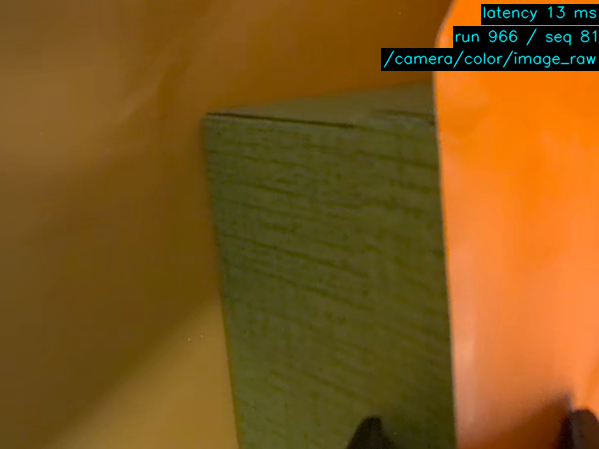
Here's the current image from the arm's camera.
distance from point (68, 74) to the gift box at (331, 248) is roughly fifty-three millimetres
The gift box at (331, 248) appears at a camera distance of ninety-one millimetres.
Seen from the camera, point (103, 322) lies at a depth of one hundred eighteen millimetres.
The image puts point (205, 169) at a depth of one hundred twenty-three millimetres.
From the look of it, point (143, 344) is one hundred twenty-three millimetres from the camera.
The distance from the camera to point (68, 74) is one hundred six millimetres.
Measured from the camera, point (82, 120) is one hundred nine millimetres away.
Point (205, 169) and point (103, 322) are thirty-one millimetres apart.
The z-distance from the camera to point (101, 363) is one hundred nineteen millimetres.
